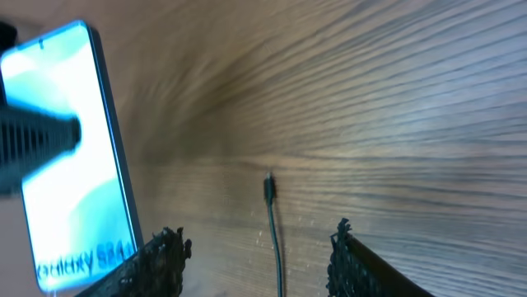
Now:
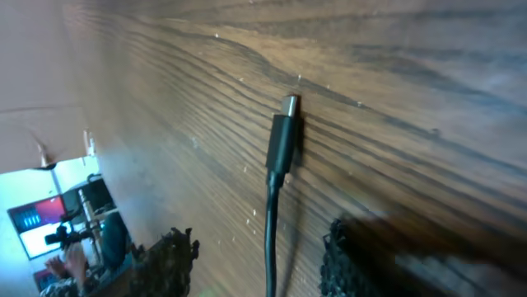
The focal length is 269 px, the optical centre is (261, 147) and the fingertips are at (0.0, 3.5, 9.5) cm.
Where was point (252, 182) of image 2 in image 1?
[257, 217]
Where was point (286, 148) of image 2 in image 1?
[270, 189]
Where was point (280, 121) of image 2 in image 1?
[266, 181]
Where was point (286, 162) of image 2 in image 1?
[271, 194]
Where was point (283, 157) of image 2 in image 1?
[270, 192]
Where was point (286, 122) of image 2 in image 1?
[268, 181]
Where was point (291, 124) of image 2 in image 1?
[270, 181]
